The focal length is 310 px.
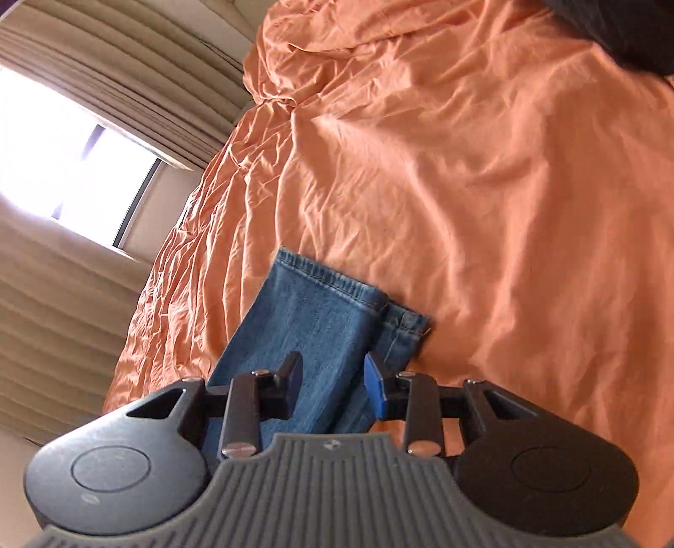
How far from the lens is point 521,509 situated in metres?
0.035

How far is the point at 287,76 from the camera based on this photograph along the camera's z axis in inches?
21.50

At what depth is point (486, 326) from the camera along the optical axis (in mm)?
164

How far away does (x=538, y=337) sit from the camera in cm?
13.8

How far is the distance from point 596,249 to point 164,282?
83.3 centimetres

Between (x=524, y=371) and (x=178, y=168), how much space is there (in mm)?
1765

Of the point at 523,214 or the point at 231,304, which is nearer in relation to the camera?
the point at 523,214

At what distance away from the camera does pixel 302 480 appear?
0.047m

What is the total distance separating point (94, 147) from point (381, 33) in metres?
1.702

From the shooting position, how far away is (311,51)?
0.483 metres

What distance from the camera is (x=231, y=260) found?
45.5 cm

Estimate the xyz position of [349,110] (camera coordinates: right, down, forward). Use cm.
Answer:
(1.8, -22.6, 36.8)

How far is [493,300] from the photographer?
165 millimetres

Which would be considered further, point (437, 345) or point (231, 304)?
point (231, 304)

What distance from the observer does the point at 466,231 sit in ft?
0.631

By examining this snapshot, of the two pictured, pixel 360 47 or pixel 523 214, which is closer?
pixel 523 214

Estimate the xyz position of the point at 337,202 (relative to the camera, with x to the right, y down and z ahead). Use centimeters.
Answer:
(0.2, -8.1, 31.0)

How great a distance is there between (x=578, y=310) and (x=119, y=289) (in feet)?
5.665

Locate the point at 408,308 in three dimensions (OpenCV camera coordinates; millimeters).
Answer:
(50, 18, 210)

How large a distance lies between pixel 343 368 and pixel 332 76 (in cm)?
51.1

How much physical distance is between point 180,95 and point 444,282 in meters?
1.670

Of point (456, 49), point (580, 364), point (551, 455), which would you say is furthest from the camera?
point (456, 49)

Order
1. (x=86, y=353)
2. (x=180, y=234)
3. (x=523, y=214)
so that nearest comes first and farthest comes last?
1. (x=523, y=214)
2. (x=180, y=234)
3. (x=86, y=353)
